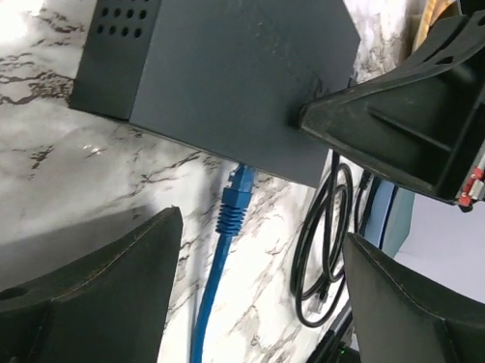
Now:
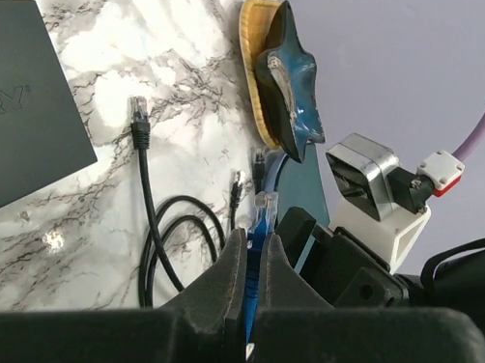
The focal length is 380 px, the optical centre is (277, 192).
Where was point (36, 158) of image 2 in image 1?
[319, 88]
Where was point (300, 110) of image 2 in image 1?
hidden
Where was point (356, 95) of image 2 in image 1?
hidden
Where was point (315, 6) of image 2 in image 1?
hidden
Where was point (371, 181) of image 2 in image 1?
moved
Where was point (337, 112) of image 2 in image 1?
hidden
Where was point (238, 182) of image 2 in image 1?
hidden
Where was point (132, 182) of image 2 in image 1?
hidden
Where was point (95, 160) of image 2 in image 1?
hidden
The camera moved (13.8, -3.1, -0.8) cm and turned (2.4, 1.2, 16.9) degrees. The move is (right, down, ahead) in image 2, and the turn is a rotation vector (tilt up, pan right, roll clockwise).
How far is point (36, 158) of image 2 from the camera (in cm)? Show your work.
Match in image 1: (319, 88)
Lens distortion: small
Without the rotation = (319, 88) rotated by (-2.4, -1.2, -16.9) degrees = (281, 98)
Shift in x = 281 - 36 = 245 px
Pixels from centre = 281 - 277 = 4 px
Depth = (focal length · move right - pixels from centre · move ahead) / shift = (380 · 13.8 - 4 · (-0.8)) / 245 = (5244 - (-3.2)) / 245 = 5247.2 / 245 = 21.4 cm
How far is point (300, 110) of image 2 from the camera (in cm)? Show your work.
Match in image 1: hidden, so can't triangulate
Depth by eye ≈ 55.3 cm
